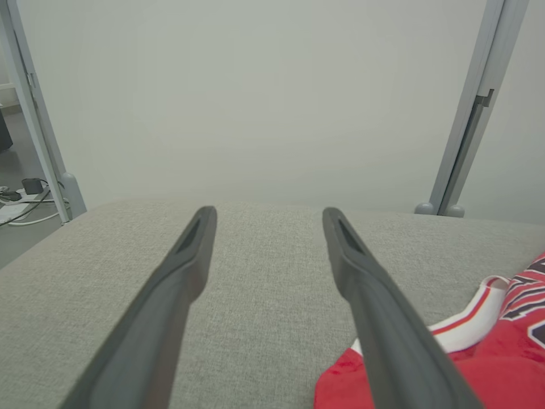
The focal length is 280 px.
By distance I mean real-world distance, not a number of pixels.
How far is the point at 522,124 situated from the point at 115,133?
0.911 m

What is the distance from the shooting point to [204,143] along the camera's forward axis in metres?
0.665

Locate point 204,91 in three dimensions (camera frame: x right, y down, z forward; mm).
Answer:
(-150, -248, 605)

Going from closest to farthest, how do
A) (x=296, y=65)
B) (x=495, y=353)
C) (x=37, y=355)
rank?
(x=495, y=353) < (x=37, y=355) < (x=296, y=65)

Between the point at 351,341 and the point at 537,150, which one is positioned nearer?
the point at 351,341

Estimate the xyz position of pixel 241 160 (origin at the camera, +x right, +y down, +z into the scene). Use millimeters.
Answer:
(-75, -106, 672)

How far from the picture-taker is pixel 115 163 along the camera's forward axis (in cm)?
73.5

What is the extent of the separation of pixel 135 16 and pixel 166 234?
0.500 meters

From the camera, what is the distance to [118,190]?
30.63 inches

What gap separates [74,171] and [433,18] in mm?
926

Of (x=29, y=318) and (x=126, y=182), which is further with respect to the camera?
(x=126, y=182)

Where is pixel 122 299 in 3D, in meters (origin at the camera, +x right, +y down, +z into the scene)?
(-0.130, 0.082, 0.243)

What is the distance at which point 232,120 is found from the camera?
62.7 cm

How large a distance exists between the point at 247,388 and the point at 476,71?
2.093 ft

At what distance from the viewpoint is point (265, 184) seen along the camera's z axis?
0.693 metres

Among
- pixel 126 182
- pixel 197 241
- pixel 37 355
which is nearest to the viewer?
pixel 197 241

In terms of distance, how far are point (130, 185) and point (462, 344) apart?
0.787 meters

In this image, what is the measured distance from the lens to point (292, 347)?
0.654 feet

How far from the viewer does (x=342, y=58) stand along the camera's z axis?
1.739ft

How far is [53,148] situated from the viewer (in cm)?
74.8

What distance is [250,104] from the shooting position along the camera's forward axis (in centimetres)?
60.3

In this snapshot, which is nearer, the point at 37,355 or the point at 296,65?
the point at 37,355

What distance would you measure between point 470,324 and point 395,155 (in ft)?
1.504
